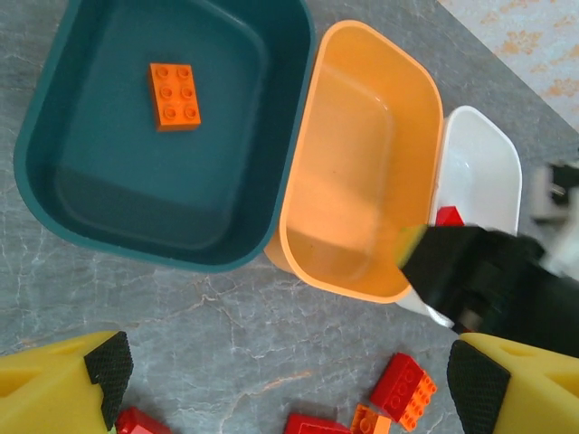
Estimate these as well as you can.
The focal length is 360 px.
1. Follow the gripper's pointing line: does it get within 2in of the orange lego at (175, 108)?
No.
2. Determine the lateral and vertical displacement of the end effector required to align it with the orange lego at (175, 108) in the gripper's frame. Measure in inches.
left by 3.5; up by 1.1
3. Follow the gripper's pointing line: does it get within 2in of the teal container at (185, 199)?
No.
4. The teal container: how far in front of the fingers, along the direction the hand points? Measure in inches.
7.9
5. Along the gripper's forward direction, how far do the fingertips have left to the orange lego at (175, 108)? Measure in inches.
8.5
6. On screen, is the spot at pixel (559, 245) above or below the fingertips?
Above.
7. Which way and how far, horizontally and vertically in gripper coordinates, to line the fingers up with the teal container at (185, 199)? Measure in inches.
left by 3.4; down by 1.7
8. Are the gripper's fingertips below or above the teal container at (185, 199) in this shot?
Below.
